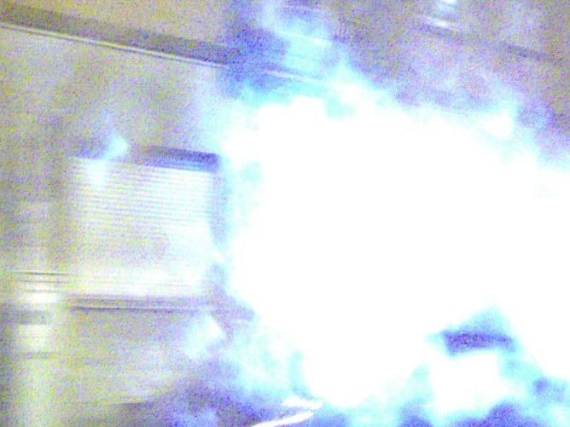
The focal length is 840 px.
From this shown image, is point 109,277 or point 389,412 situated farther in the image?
point 109,277

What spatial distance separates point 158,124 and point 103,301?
1929mm

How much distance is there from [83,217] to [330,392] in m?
4.82

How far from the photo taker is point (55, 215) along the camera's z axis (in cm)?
855

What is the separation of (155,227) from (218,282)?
0.91 metres

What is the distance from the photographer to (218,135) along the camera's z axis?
957 cm

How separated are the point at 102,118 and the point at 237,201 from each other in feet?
5.77

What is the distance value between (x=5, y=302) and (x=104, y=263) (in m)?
1.20

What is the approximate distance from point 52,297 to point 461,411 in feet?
13.8

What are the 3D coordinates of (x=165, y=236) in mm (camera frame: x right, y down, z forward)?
(-1342, 262, 9446)

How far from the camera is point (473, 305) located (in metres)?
12.4

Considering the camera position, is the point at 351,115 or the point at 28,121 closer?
the point at 28,121

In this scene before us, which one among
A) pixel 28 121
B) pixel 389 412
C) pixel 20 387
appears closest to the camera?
pixel 389 412

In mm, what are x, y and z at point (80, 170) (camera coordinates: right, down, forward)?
(-2177, -433, 8996)

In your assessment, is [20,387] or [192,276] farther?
[192,276]

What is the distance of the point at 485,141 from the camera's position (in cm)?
1165

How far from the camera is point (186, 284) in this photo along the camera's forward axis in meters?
9.51

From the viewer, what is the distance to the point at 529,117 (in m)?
12.1

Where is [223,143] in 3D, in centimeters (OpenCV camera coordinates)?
(-71, -74, 960)

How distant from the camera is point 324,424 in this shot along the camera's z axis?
4.88 m

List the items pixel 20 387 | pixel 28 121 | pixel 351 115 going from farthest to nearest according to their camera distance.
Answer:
1. pixel 351 115
2. pixel 28 121
3. pixel 20 387

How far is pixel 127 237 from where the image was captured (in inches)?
363

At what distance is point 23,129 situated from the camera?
27.3 feet
